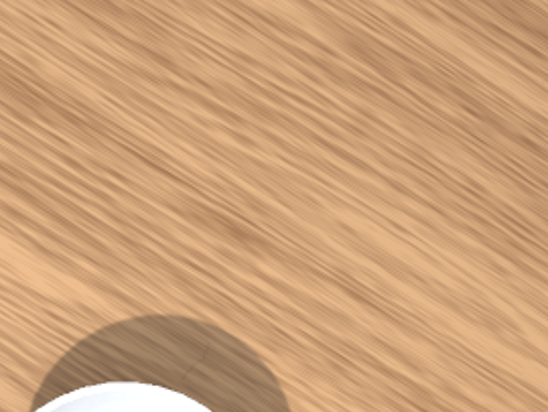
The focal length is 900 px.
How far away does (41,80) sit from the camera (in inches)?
14.06

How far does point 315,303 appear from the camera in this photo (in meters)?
0.372

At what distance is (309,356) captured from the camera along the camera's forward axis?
36.9cm

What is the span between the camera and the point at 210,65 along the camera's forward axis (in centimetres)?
37.2

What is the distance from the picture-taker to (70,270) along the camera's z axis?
35.2 centimetres

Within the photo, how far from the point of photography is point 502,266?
1.278ft

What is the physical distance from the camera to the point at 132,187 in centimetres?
36.0

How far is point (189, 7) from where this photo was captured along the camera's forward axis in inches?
14.68
